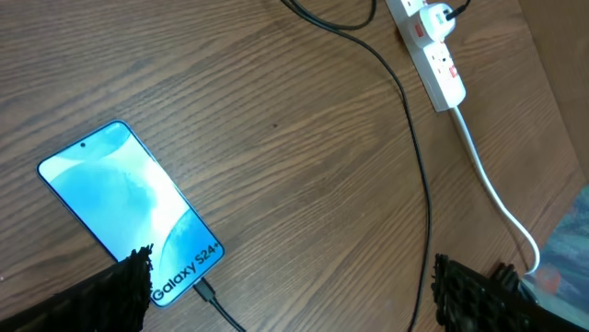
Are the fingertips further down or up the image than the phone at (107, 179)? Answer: down
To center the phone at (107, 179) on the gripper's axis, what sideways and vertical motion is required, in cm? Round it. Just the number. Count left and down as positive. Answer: +16, +5
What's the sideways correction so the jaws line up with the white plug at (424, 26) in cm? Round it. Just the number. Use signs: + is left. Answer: -18
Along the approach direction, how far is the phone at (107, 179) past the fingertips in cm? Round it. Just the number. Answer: 15
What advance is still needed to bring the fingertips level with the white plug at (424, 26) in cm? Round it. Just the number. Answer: 38
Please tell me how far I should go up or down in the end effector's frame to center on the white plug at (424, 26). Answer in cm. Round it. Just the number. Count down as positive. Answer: -7
